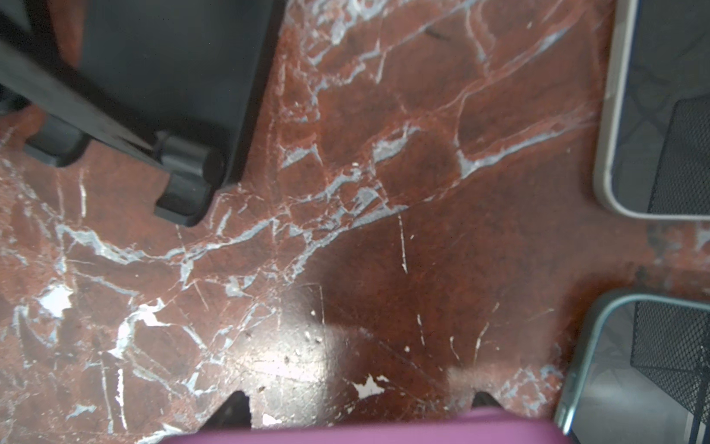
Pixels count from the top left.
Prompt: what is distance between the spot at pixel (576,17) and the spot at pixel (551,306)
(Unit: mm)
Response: Around 88 mm.

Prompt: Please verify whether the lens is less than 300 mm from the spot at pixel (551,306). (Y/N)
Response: Y

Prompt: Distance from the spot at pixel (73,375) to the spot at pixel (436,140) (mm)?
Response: Somewhere around 206 mm.

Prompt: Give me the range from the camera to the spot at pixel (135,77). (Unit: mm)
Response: 110 mm or so.

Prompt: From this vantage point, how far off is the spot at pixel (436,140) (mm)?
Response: Roughly 104 mm from the viewpoint.

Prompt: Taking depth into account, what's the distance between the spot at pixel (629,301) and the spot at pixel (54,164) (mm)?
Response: Approximately 198 mm.

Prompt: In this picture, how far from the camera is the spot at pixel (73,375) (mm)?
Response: The camera is 147 mm from the spot at pixel (73,375).

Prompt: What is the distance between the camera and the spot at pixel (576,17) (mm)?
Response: Its depth is about 93 mm.

